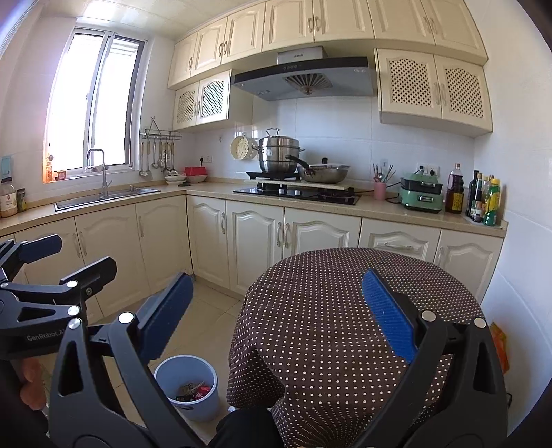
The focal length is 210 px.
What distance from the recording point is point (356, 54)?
102.2cm

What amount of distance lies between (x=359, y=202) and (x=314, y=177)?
0.290 m

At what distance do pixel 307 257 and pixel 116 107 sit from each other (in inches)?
79.75

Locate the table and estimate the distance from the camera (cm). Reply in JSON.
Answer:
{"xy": [345, 327], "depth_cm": 32.0}

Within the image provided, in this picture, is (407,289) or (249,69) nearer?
(407,289)

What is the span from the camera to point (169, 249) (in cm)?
139.0

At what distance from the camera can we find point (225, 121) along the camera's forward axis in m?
1.598

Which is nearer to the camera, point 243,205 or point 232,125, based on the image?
point 243,205

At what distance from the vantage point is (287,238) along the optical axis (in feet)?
3.751

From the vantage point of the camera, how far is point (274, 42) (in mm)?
1072

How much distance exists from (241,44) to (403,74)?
3.691 ft

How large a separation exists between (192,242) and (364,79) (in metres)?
1.630

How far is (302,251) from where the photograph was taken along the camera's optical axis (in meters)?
1.114

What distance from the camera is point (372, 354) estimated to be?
249mm

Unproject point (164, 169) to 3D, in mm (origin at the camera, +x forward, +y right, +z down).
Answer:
(1820, -1086, -421)

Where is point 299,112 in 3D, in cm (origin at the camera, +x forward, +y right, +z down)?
(153.2, 17.3, -78.6)

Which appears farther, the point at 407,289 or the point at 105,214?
the point at 105,214

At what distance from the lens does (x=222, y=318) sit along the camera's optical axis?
1.244 meters
